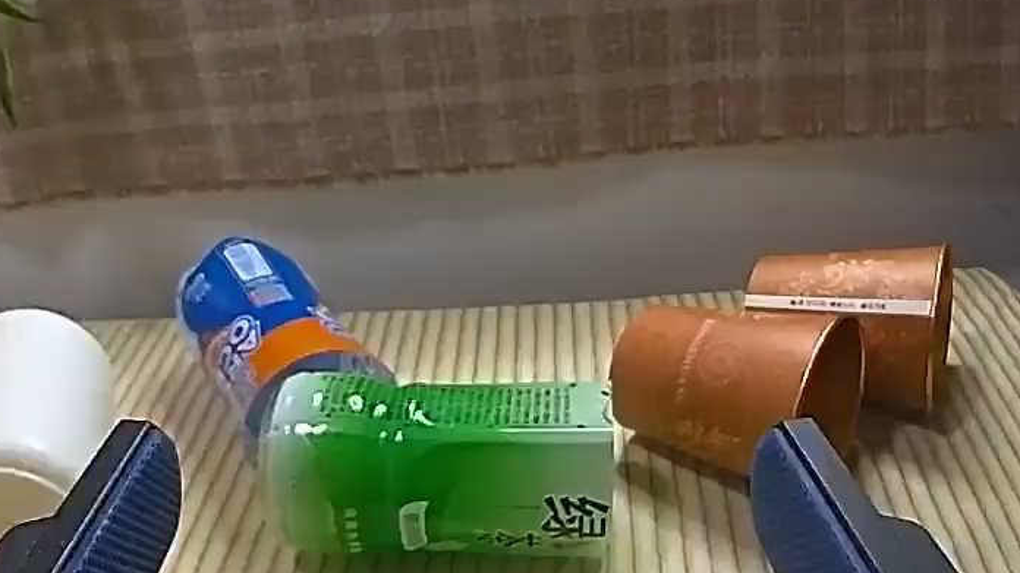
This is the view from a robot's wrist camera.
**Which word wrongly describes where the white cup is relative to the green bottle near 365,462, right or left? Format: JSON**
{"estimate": "right"}

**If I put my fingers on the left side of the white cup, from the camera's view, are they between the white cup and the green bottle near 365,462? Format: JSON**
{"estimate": "no"}

